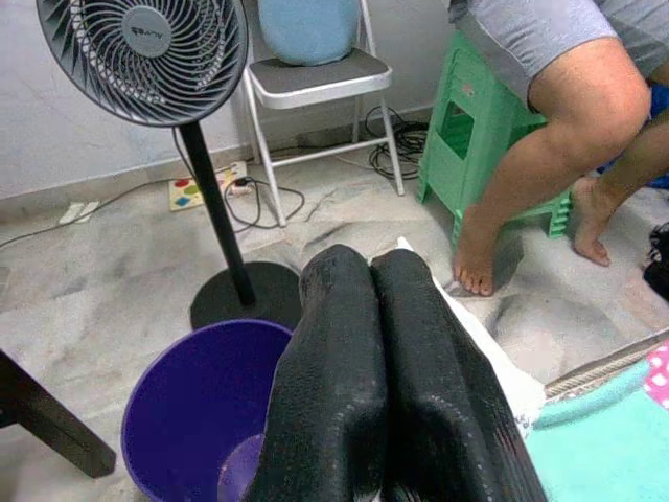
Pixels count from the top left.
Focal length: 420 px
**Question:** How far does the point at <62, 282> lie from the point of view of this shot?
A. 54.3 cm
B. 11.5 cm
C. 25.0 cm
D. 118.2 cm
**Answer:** D. 118.2 cm

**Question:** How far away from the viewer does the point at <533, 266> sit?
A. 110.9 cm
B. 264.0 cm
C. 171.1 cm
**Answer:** A. 110.9 cm

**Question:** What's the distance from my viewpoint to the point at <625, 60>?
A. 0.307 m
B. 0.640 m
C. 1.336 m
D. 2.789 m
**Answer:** B. 0.640 m

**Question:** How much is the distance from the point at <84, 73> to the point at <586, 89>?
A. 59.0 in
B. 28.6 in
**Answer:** B. 28.6 in

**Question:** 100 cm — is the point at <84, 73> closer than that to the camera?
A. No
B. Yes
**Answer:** B. Yes

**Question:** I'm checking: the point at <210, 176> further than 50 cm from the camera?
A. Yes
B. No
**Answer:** A. Yes

